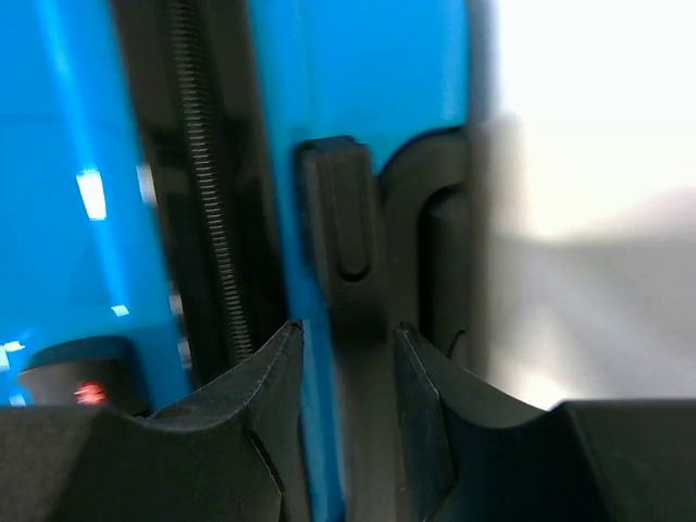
Relative to the camera, is the surface at <170, 342> nearer than the surface at <430, 499>? Answer yes or no.
=> no
depth of the surface at <376, 400>
(in millimeters)
=> approx. 147 millimeters
what depth is the blue shell seen at <65, 163> at
(in millimeters)
=> approx. 133 millimeters
From the camera, how far is the surface at <368, 111> in millimeters?
=> approx. 143 millimeters
If you measured straight from the blue shell seen at <65, 163> to the surface at <430, 499> with a ruler, what would you get in millimeters?
=> approx. 140 millimeters
Estimate depth: the surface at <53, 390>. (in millimeters)
=> approx. 145 millimeters
Estimate the real-world distance between the surface at <228, 179> and the surface at <368, 111>. (in millimeters)
=> approx. 51 millimeters
From where this photo was taken, how far away is the surface at <228, 179> in millimeters?
=> approx. 138 millimeters
